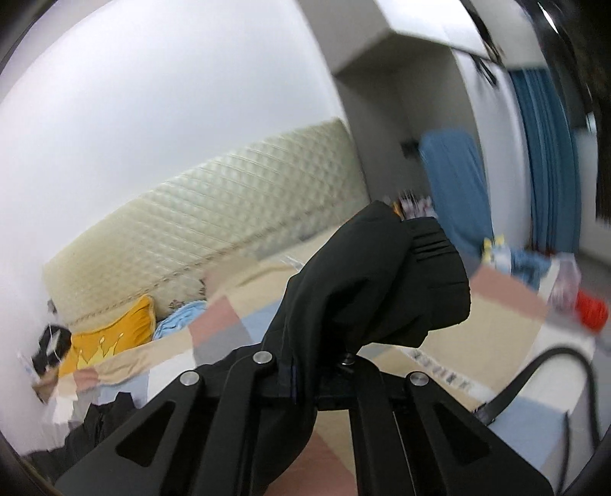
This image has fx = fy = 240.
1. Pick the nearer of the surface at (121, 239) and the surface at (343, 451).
The surface at (343, 451) is the nearer one.
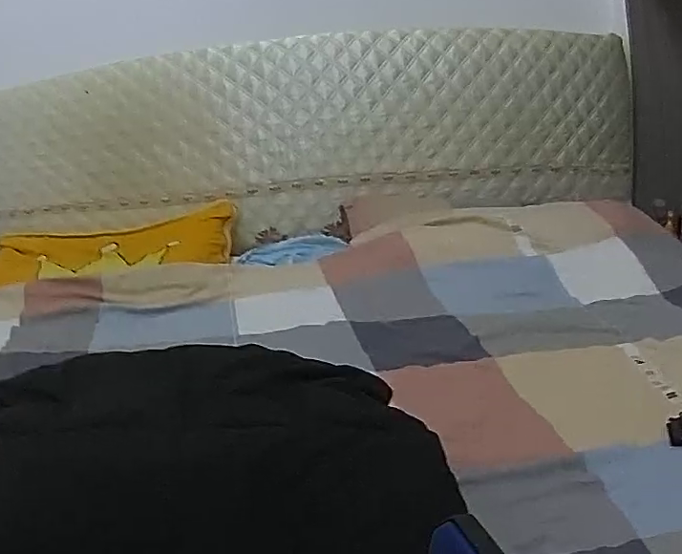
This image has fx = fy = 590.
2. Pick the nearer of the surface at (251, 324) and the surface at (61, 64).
The surface at (251, 324) is the nearer one.
